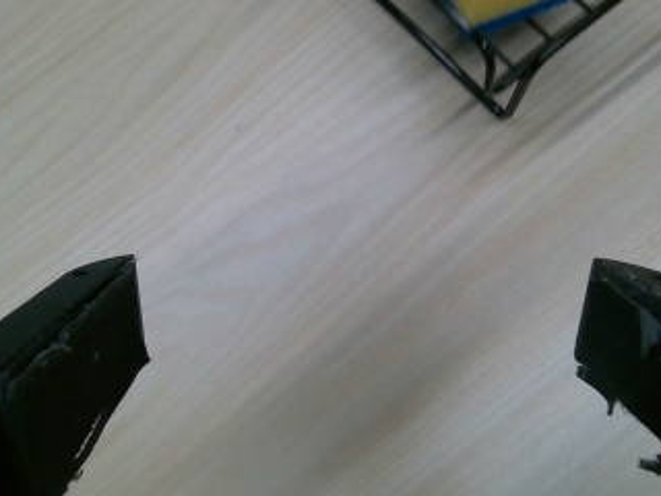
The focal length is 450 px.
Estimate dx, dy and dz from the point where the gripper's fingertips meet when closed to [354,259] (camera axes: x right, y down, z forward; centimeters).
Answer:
(0.4, -0.3, 7.9)

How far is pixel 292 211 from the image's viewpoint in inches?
7.91

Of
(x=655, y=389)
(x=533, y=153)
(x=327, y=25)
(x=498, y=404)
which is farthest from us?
(x=327, y=25)

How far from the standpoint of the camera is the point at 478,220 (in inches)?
7.50

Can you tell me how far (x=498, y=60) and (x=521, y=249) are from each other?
0.09 m

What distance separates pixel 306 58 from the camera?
21.8cm

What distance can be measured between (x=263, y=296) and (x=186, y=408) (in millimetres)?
56

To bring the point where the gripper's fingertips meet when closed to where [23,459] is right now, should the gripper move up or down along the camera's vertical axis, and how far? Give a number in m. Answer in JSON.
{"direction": "down", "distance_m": 0.020}

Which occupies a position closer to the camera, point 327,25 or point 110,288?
point 110,288

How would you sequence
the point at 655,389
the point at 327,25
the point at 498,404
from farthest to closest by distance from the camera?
1. the point at 327,25
2. the point at 498,404
3. the point at 655,389

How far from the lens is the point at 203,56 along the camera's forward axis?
226mm

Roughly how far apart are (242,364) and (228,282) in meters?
0.04

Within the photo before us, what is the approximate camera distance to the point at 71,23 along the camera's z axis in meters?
0.24

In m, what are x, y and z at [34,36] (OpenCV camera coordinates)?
(-0.165, -0.118, 0.243)

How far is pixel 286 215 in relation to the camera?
0.20 meters

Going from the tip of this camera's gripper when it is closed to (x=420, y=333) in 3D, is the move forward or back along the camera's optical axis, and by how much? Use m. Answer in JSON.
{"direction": "forward", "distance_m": 0.069}

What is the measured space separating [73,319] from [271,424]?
0.423ft

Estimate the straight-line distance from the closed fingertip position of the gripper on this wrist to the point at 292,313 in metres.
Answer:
0.08

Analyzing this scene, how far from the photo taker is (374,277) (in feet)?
0.62

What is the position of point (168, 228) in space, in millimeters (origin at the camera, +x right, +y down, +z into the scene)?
(-75, -9, 206)

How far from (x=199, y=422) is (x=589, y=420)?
0.15 m

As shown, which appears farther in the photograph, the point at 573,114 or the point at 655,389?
the point at 573,114

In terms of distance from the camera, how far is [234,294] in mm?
195

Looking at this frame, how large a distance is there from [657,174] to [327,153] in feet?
0.45

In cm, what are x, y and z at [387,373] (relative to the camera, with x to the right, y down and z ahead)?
(2.3, 5.0, 18.1)

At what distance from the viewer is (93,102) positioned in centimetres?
22.8
